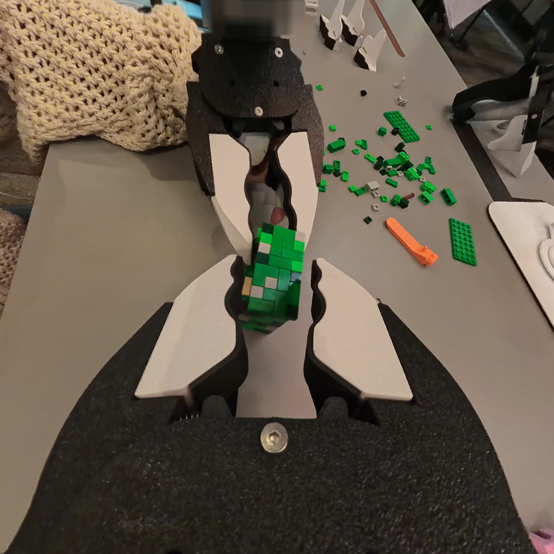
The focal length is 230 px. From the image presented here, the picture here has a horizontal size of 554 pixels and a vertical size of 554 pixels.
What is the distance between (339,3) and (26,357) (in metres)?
0.704

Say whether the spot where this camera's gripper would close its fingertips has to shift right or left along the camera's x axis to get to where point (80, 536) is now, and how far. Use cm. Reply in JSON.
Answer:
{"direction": "left", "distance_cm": 3.2}

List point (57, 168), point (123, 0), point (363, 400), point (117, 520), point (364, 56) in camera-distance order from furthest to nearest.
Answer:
point (364, 56) > point (123, 0) > point (57, 168) > point (363, 400) > point (117, 520)

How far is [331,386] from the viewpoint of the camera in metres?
0.068

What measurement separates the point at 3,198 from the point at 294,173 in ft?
4.304

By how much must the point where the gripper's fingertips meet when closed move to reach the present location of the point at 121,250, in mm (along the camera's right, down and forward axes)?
(-134, -14, 57)

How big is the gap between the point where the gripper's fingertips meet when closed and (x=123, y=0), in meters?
0.483

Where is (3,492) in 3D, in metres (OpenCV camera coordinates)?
(-0.157, 0.124, 0.133)

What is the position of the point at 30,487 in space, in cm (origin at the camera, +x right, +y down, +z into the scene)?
(-14.5, 12.4, 13.7)

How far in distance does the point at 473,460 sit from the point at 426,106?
55.8 cm

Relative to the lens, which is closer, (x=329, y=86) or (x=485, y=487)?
(x=485, y=487)

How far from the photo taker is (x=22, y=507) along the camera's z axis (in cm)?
13.3

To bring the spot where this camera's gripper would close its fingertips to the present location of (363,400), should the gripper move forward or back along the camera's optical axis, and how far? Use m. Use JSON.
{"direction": "back", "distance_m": 0.082}

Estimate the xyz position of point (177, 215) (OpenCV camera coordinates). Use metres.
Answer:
(-0.096, -0.059, 0.225)

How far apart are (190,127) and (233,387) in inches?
6.36

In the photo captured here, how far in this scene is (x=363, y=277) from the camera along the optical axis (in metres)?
0.250

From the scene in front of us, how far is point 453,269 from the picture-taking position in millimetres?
286

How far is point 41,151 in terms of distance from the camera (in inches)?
8.90

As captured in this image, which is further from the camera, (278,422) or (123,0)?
(123,0)

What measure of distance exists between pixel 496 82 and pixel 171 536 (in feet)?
1.968

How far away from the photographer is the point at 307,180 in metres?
0.178

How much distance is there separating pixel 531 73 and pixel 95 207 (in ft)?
2.011

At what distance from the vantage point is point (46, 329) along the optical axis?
167mm

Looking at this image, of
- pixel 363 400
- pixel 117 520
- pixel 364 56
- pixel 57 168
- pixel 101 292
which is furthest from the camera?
pixel 364 56

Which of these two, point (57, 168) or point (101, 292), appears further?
point (57, 168)

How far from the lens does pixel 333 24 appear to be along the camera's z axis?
0.462m

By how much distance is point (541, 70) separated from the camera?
0.332 m
